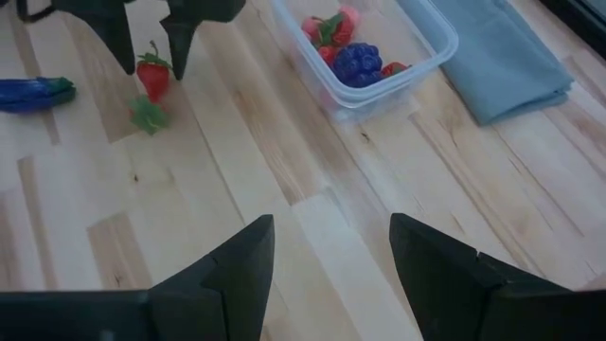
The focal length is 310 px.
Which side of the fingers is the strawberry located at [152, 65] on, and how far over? Roughly 16.8 centimetres to the left.
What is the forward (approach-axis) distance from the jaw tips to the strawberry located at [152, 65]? Around 23.7 centimetres to go.
